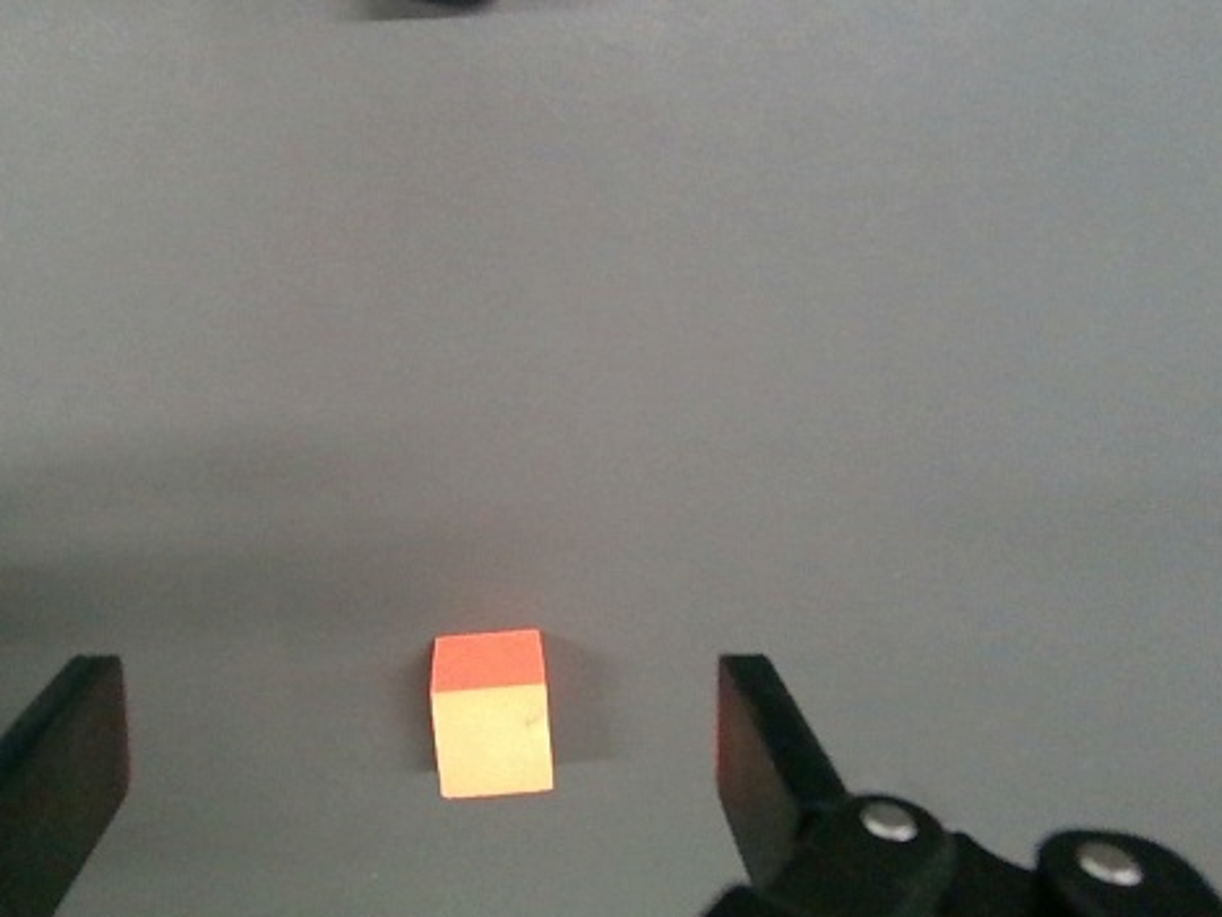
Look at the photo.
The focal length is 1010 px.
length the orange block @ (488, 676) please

84 millimeters

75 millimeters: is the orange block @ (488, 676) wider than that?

No

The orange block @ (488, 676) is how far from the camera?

536 millimeters

